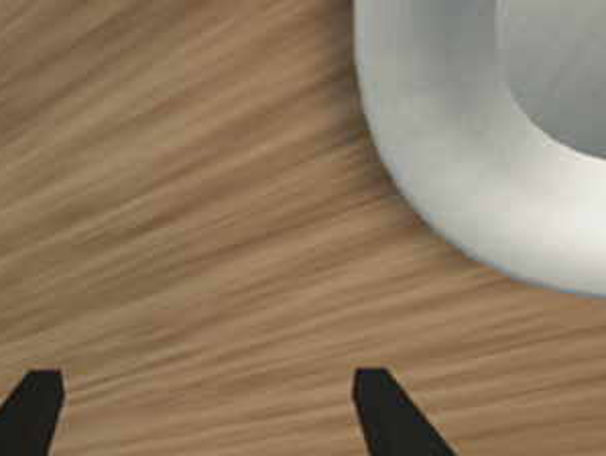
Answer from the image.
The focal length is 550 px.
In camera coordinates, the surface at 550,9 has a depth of 19.2 centimetres.
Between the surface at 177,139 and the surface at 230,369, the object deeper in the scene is the surface at 230,369.
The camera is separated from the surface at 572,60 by 19.9 centimetres.
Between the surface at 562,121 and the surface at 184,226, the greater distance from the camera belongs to the surface at 184,226.
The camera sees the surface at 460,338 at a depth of 25.9 centimetres.
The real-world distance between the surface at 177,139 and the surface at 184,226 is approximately 4.0 centimetres.
